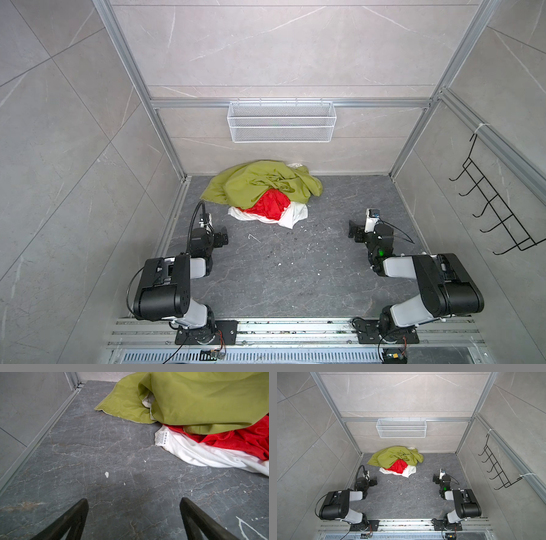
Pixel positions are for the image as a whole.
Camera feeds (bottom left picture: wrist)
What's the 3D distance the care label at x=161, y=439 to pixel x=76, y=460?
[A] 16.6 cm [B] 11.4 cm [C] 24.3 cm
A
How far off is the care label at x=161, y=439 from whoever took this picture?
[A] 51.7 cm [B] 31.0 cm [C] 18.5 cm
C
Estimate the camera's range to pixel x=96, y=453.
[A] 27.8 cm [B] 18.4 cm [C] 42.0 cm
B
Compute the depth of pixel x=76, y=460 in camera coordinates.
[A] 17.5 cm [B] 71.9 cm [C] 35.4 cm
A
